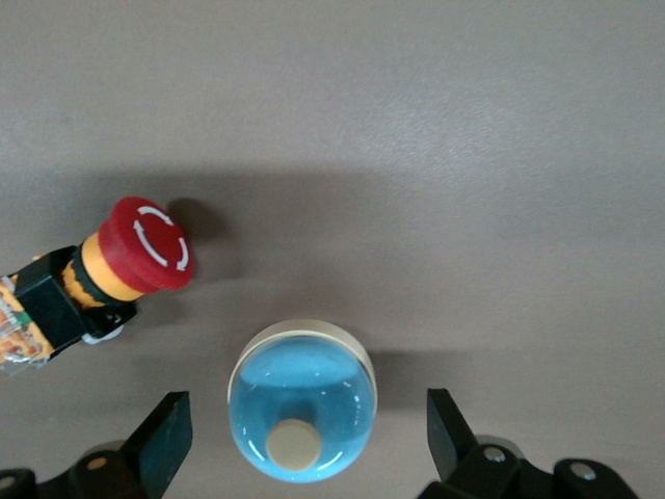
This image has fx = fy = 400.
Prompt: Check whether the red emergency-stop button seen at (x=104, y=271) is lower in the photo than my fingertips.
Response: No.

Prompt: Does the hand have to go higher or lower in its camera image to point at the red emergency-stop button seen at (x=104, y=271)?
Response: Up.

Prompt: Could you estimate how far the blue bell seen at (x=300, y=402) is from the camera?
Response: 14.4 cm.

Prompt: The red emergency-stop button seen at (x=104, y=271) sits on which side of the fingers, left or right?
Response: Left.

